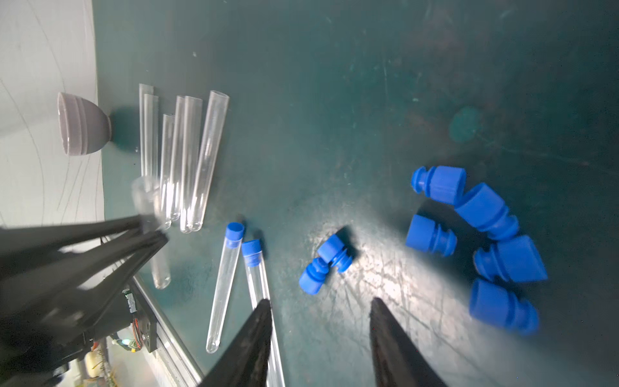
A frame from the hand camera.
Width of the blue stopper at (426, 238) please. I'd say 13 mm.
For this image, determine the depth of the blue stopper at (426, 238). Approximately 104 mm.
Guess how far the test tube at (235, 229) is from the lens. The camera is 204 mm from the test tube at (235, 229).
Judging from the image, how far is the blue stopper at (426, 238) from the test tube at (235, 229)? That's roughly 164 mm.
